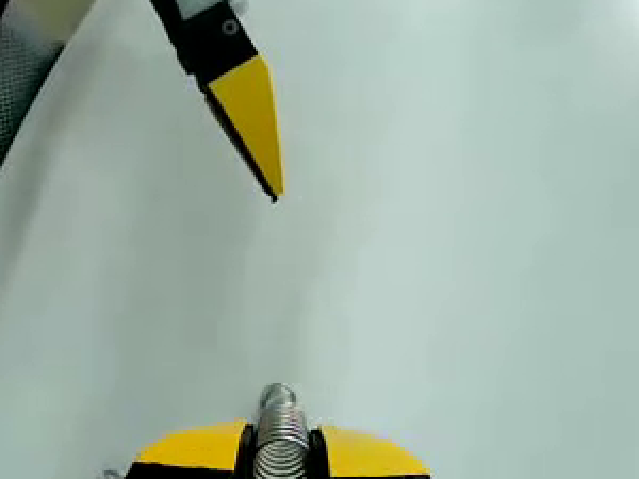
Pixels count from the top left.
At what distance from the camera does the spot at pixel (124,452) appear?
7.7 in.
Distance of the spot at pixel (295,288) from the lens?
8.9 in.
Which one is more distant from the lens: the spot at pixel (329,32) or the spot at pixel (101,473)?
The spot at pixel (329,32).
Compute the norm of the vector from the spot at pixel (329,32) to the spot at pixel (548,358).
9.3 in.
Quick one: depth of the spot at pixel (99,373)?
8.0 in.
